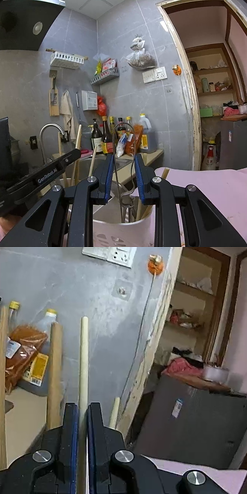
[request] How much larger is the depth of the spot at (154, 394) than that of the spot at (55, 247), in mm?
[reply] roughly 969 millimeters
[request] Camera distance of the spot at (233, 451), in mm?
[reply] roughly 1281 millimeters
[request] Estimate the camera's range to the spot at (78, 316). Measure in mm.
[reply] roughly 723 millimeters
[request] Relative to the camera, is the spot at (170, 317) farther off than the spot at (98, 341)? Yes or no?
[reply] yes
[request] Let me check the distance from the spot at (170, 317) to the spot at (78, 316). Measure in mm.
[reply] roughly 1490 millimeters
[request] please estimate depth for the spot at (36, 287)
Measure in mm.
[reply] roughly 695 millimeters
[request] Distance between the spot at (98, 341) and the spot at (154, 394) please
Measure in mm.
[reply] roughly 992 millimeters
